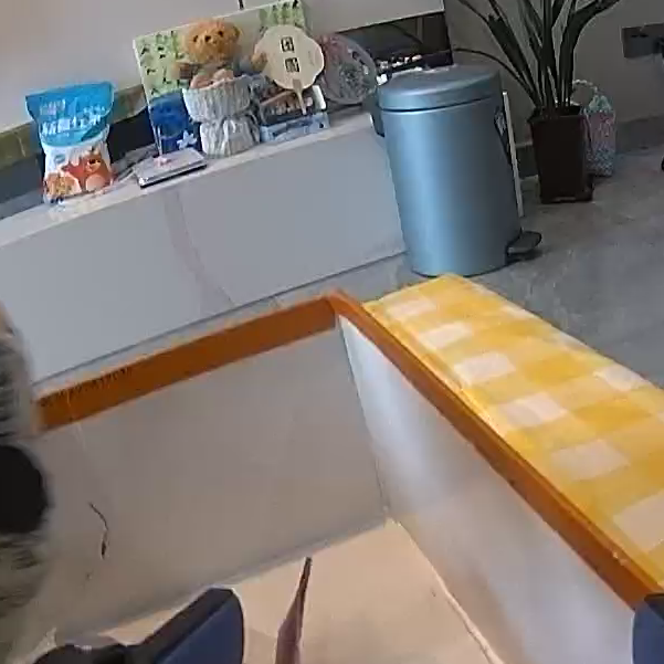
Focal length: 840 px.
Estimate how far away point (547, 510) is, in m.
0.201
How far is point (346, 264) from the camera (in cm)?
169.3
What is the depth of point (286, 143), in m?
1.589
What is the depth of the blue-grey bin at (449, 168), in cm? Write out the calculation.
Real span: about 23.7 cm
Edge pixels: (393, 185), (513, 156)
Apparent span = sqrt((513 - 393)^2 + (185 - 156)^2) = 123 px
Distance = focal length * real span / apparent span = 840 * 23.7 / 123 = 161.9 cm
